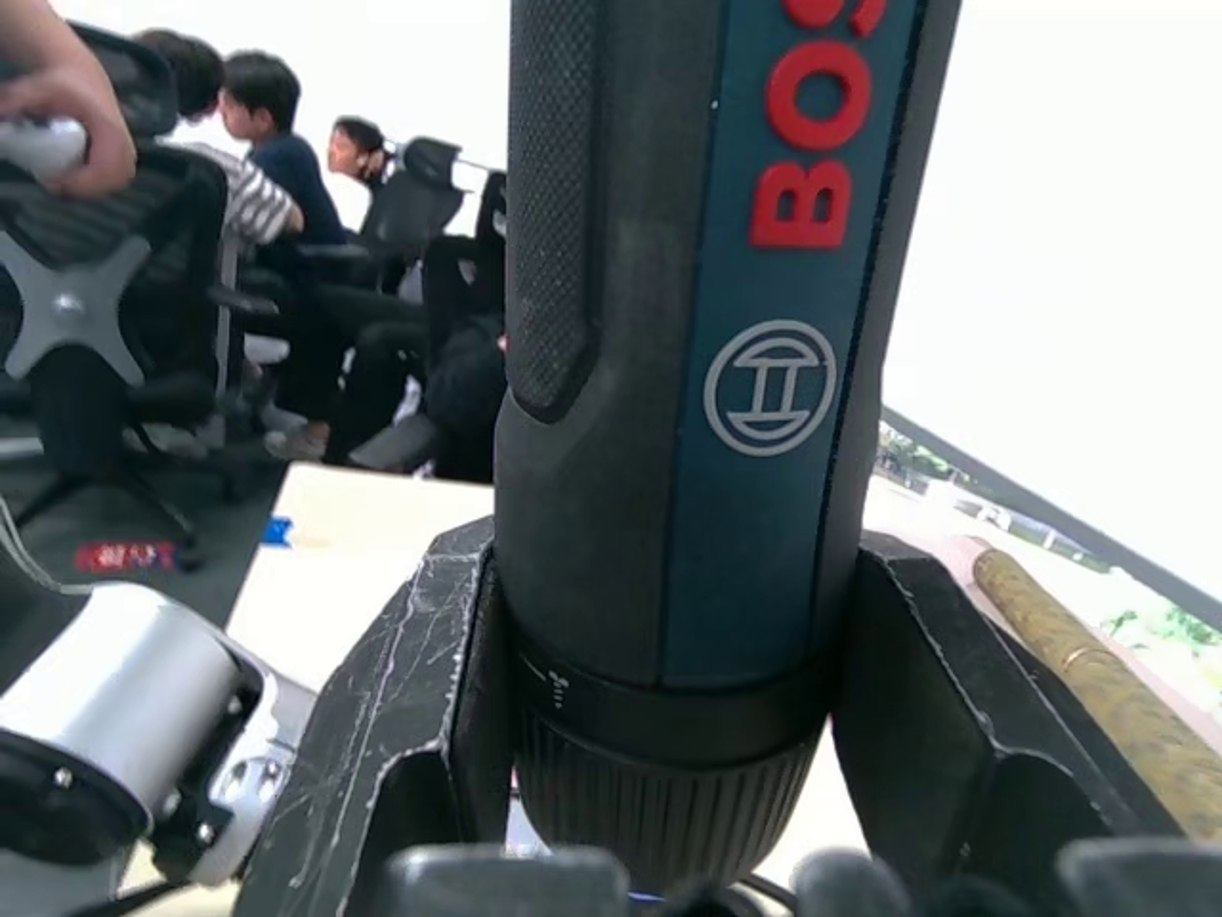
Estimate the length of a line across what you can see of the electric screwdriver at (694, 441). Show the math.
Physical size ≈ 3.4 cm
Edges: (497, 435), (873, 448)
Apparent size = √((873 − 497)² + (448 − 435)²) = 376 px
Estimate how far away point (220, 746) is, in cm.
22.7
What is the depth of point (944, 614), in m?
0.068
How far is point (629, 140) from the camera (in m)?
0.056
